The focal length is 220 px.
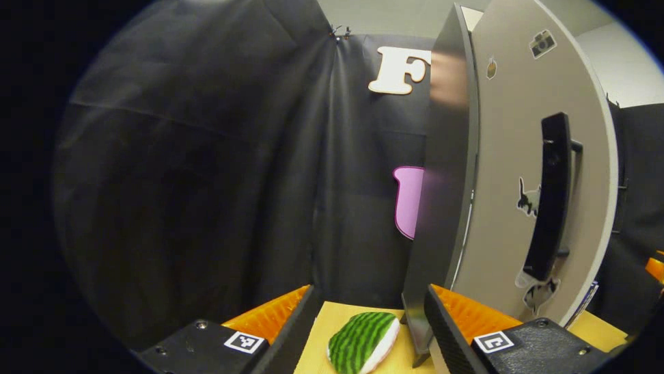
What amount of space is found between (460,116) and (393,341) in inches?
22.89

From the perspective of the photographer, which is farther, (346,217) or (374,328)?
(346,217)

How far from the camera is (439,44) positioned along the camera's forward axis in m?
0.457

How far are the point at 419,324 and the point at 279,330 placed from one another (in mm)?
447

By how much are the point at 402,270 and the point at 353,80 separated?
92.2 cm

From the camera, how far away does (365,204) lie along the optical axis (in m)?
0.814

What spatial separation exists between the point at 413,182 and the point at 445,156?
32.3 cm

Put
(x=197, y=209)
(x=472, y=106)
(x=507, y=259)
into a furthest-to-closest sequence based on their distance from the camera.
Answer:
(x=197, y=209) → (x=472, y=106) → (x=507, y=259)

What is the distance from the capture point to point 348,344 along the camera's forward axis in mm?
365

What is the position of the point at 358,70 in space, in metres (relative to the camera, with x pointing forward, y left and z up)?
(0.832, -0.092, 0.585)

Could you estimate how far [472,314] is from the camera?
0.265 feet

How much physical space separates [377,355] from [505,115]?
0.565 meters

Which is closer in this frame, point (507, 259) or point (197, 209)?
point (507, 259)

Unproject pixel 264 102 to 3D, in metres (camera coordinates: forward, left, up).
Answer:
(0.527, 0.189, 0.254)

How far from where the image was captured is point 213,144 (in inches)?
15.86

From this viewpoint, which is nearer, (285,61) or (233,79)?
(233,79)

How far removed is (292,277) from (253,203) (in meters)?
0.376

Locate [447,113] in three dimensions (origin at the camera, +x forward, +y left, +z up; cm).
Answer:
(40.3, -24.6, 18.7)

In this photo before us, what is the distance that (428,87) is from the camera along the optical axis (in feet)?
2.413

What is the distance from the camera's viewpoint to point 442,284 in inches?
12.13

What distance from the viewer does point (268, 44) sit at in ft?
1.459

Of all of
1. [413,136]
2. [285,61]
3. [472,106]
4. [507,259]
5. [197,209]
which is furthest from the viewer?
[413,136]

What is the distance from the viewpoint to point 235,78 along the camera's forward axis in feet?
1.307
